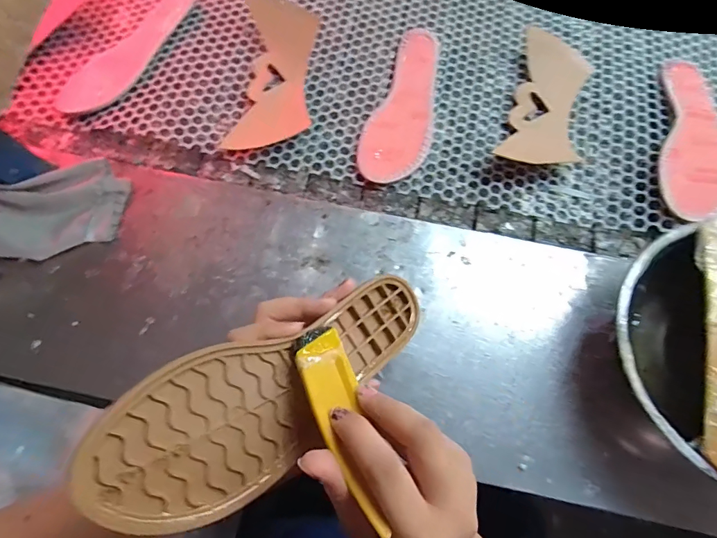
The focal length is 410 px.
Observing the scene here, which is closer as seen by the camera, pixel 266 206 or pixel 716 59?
pixel 266 206

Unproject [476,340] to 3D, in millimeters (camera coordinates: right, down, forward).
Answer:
(114, 68, 394)

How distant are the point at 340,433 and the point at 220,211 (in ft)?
0.974

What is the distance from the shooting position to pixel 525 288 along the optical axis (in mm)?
414

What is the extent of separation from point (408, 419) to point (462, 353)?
0.192m

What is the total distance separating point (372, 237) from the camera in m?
0.433

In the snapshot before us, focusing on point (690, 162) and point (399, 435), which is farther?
point (690, 162)

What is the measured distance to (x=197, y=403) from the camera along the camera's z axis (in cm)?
22.8

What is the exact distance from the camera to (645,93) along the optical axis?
0.502 meters

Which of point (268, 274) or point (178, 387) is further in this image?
point (268, 274)

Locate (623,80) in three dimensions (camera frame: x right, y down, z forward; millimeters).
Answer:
(332, -236, 513)

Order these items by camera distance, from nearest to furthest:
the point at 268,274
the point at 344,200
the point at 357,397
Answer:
the point at 357,397
the point at 268,274
the point at 344,200

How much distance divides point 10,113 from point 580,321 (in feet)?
2.265

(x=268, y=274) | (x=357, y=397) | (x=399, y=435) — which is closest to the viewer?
(x=399, y=435)

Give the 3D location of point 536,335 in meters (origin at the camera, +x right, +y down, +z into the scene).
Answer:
(0.172, 0.064, 0.397)

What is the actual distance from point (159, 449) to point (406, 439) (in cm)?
12.8

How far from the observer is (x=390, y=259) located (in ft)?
1.394

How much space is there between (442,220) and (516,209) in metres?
0.085

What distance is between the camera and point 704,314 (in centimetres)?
33.9

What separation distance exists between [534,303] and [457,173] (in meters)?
0.174

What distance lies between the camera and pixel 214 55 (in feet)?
1.734

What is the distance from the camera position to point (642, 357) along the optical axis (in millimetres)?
382

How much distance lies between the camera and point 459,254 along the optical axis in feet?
1.392
